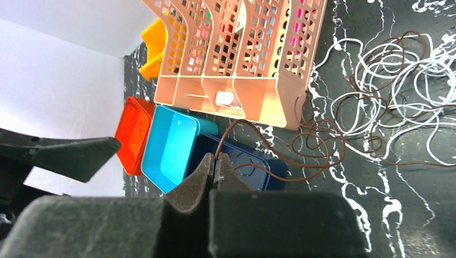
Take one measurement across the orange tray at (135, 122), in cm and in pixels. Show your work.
Physical span ≈ 21.6 cm
Edge pixels: (125, 171), (139, 98)
Span in pixels = √((139 - 125)² + (171 - 98)²) = 74 px
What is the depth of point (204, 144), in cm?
48.5
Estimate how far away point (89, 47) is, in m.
0.872
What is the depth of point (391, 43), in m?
0.303
